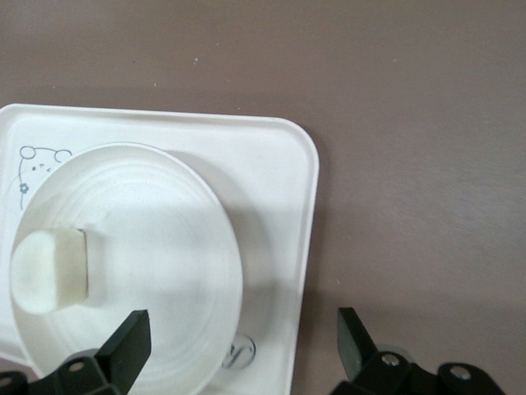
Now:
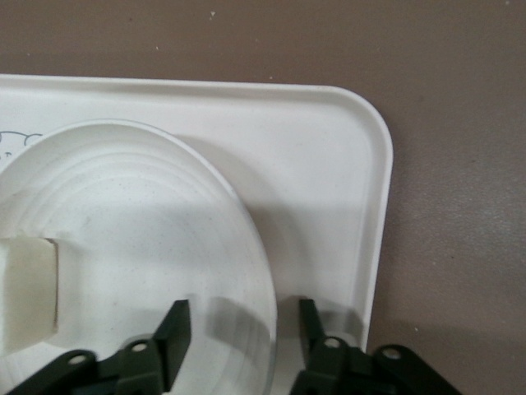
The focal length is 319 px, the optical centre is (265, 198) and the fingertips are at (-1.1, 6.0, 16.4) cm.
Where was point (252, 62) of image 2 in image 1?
[225, 97]
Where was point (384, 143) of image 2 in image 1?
[313, 158]
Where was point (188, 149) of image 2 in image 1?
[181, 162]
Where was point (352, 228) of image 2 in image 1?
[295, 216]
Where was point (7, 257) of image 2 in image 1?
[54, 242]
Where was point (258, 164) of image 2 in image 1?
[231, 172]
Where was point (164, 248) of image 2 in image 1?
[166, 232]
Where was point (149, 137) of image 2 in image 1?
[152, 154]
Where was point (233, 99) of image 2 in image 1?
[212, 125]
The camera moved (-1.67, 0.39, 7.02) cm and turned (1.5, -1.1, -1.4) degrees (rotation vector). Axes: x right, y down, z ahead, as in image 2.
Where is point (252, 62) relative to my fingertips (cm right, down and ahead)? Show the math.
Match in image 1: (225, 97)
Lens distortion: small
With the camera's turn undone = (225, 97) rotated by (-1.5, 1.1, 1.4) degrees = (234, 105)
Shift in y = 105 - 62 = 43 px
Pixels from centre = 105 - 198 = -93 px
Depth = (focal length * move down - pixels from centre * move ahead) / shift = (319 * 0.39 - (-93) * 7.02) / 43 = (124.41 - (-652.86)) / 43 = 777.27 / 43 = 18.1 cm
Right of the camera = (x - centre x) * depth / focal length = (252 - 265) * 18.1 / 319 = -0.7 cm
Down from the camera = (y - centre y) * depth / focal length = (62 - 198) * 18.1 / 319 = -7.7 cm
Offset = (right, down, depth) - fingertips = (-0.7, -7.7, 18.1) - (-1.1, 6.0, 16.4) = (0.4, -13.7, 1.7) cm
Between the fingers? no
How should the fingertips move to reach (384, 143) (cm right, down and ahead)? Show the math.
Match in image 1: (313, 158)
Lens distortion: small
With the camera's turn undone = (313, 158) rotated by (-1.5, 1.1, 1.4) degrees = (320, 168)
Shift in x = 320 - 384 = -64 px
Pixels from centre = 320 - 265 = 55 px
Depth = (focal length * move right - pixels from centre * move ahead) / shift = (319 * (-1.67) - 55 * 7.02) / (-64) = (-532.73 - 386.1) / (-64) = -918.83 / (-64) = 14.4 cm
Right of the camera = (x - centre x) * depth / focal length = (384 - 265) * 14.4 / 319 = 5.4 cm
Down from the camera = (y - centre y) * depth / focal length = (143 - 198) * 14.4 / 319 = -2.5 cm
Offset = (right, down, depth) - fingertips = (5.4, -2.5, 14.4) - (-1.1, 6.0, 16.4) = (6.5, -8.5, -2.0) cm
Between the fingers? no
